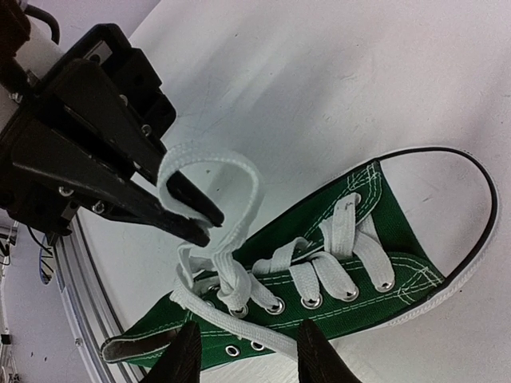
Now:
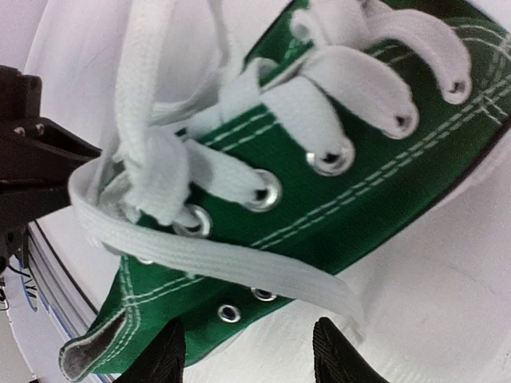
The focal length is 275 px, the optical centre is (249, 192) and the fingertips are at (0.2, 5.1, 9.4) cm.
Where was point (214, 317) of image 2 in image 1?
[222, 350]
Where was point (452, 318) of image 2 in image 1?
out of view
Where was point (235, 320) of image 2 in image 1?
[234, 355]
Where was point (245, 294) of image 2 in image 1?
[249, 342]
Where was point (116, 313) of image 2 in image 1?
[161, 330]
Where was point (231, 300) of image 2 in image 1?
[237, 345]
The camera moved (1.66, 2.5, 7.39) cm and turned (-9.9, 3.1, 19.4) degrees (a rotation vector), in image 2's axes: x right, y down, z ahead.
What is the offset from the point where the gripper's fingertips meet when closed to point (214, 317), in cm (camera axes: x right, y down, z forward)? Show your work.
In image 1: (222, 350)
Lens distortion: too large to triangulate
Estimated depth ≈ 8.4 cm
Right of the camera ≈ -1.2 cm
Down from the camera ≈ 4.1 cm
From the fingertips = (right, down, depth) - fingertips = (-1.2, 4.1, 8.4) - (0.2, 5.1, 9.4) = (-1.4, -1.0, -1.0) cm
Would the fingertips close on that exact spot? maybe
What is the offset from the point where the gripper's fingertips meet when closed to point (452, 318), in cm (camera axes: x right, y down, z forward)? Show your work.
In image 1: out of view, so can't triangulate
Estimated depth ≈ 8.0 cm
Right of the camera ≈ 8.0 cm
Down from the camera ≈ 5.0 cm
From the fingertips = (right, down, depth) - fingertips = (8.0, 5.0, 8.0) - (0.2, 5.1, 9.4) = (7.8, -0.1, -1.4) cm
Would the fingertips close on that exact spot? no
